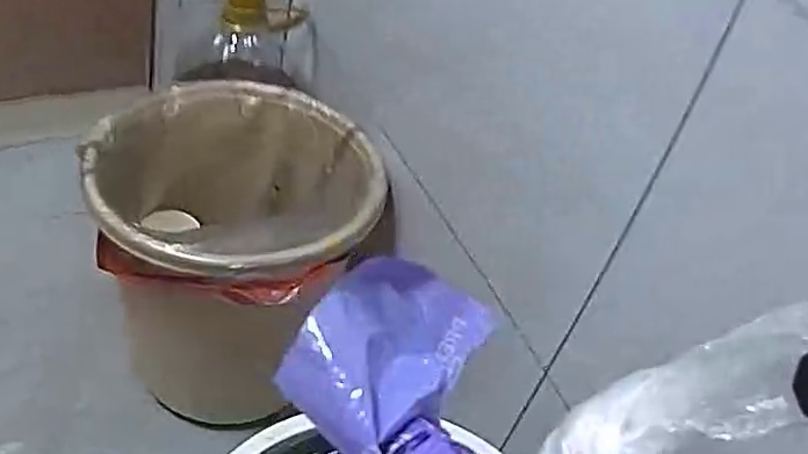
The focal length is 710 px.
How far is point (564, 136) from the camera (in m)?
0.430
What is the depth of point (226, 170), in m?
0.744
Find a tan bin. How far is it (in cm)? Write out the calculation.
Pixel: (229, 199)
Edges: (134, 368), (279, 86)
Size in the image = √((279 - 134)² + (368 - 86)²) = 317 px
Actual size ≈ 33.1 cm
Depth = focal length × actual size / size in the image = 710 × 33.1 / 317 = 74.1 cm
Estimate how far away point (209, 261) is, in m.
0.528
